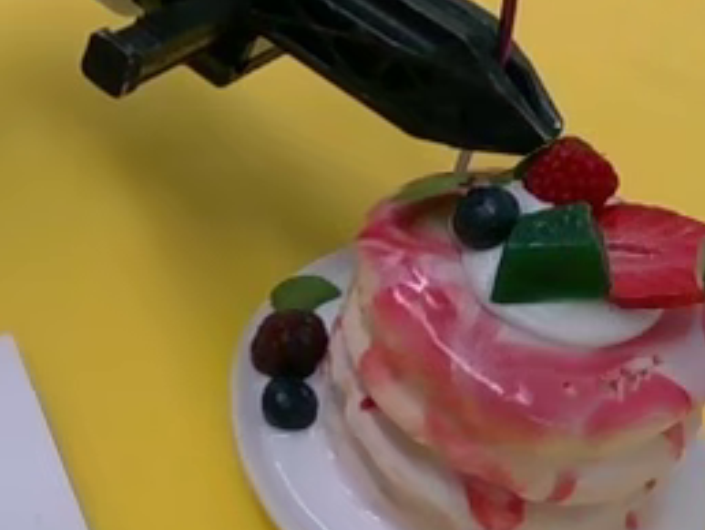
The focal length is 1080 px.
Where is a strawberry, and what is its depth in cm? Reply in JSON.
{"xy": [572, 176], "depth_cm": 21.6}
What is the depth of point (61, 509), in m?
0.247
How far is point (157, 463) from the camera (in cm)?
26.5
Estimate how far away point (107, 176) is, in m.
0.333
